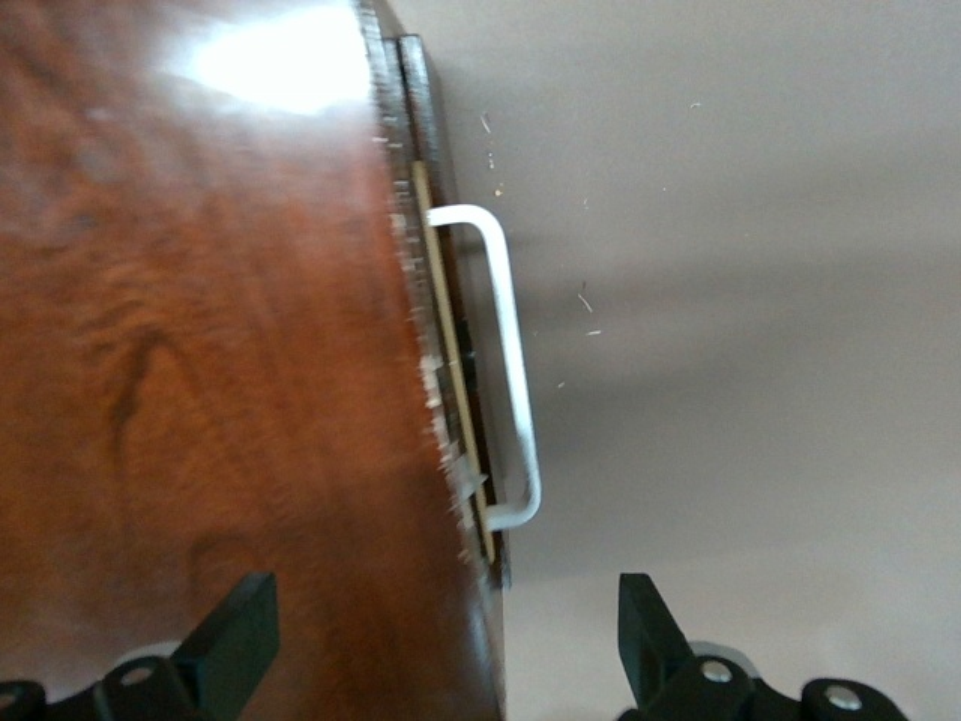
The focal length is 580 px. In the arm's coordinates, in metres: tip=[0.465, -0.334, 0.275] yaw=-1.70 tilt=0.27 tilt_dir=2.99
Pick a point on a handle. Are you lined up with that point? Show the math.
Handle: at (509, 362)
Spot straight below the gripper: (461, 438)
Error right in the image ≈ 0.022 m
Error up in the image ≈ 0.016 m
Image right, in the arm's axes = (cos(yaw), sin(yaw)) = (cos(-1.70), sin(-1.70)) = (-0.129, -0.992)
Image up, in the arm's axes = (-sin(yaw), cos(yaw)) = (0.992, -0.129)
Move = error right · image right + error up · image up = 0.022 · (-0.129, -0.992) + 0.016 · (0.992, -0.129) = (0.013, -0.024) m
Target = tip + move = (0.465, -0.334) + (0.013, -0.024) = (0.478, -0.358) m
Distance to move = √(0.013² + (-0.024)²) = 0.027 m
Lined up (within 0.02 m)? 0.027 ≥ 0.02, so no
